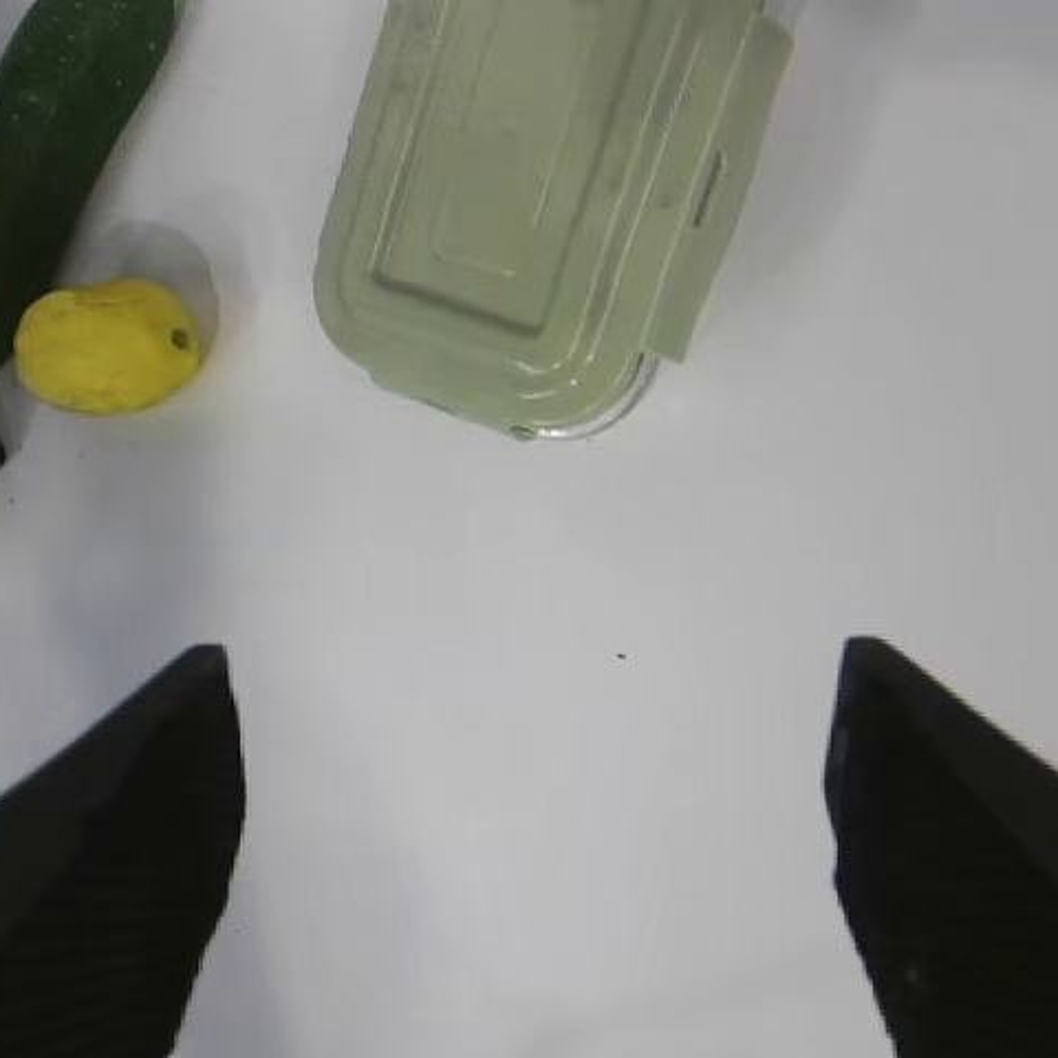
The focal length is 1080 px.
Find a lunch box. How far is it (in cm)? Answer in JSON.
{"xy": [547, 201], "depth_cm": 26.9}
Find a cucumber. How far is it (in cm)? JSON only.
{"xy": [47, 162], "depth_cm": 38.0}
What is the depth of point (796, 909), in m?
0.305
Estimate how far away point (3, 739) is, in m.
0.435
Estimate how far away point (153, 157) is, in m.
0.398
